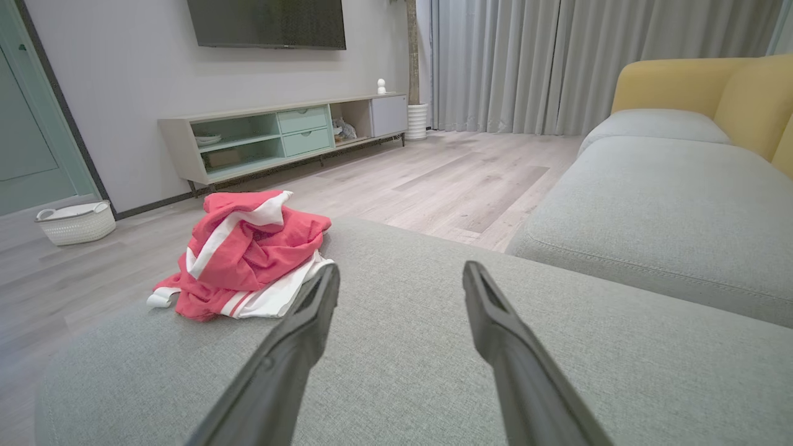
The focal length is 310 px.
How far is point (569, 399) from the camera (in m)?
0.060
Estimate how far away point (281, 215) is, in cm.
38.7
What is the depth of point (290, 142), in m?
2.125
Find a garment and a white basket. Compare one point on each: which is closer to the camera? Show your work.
Garment: pixel (257, 239), depth: about 38.3 cm
White basket: pixel (81, 223), depth: about 150.6 cm
Depths: 38.3 < 150.6
Answer: garment
